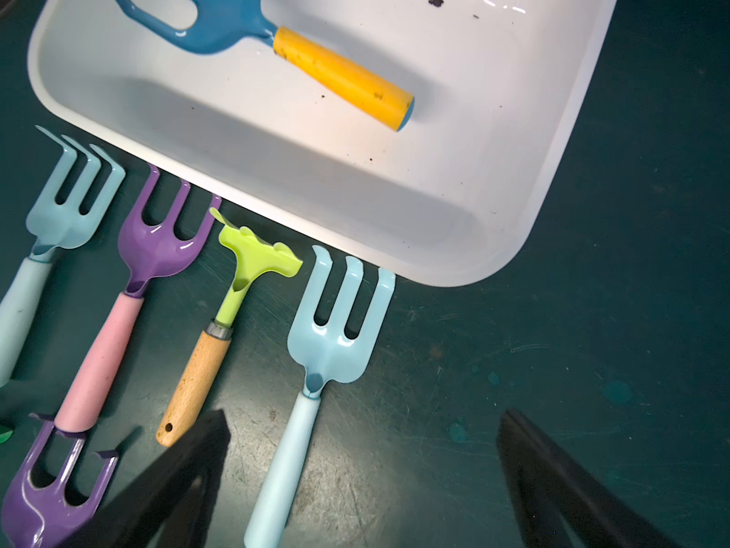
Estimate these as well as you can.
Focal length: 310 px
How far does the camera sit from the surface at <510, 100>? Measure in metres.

0.246

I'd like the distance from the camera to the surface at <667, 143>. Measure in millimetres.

245

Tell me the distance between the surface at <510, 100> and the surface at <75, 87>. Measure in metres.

0.321

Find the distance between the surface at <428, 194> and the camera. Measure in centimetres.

24.8

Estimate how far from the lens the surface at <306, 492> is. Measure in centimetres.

23.9

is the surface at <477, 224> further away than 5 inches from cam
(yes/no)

Yes

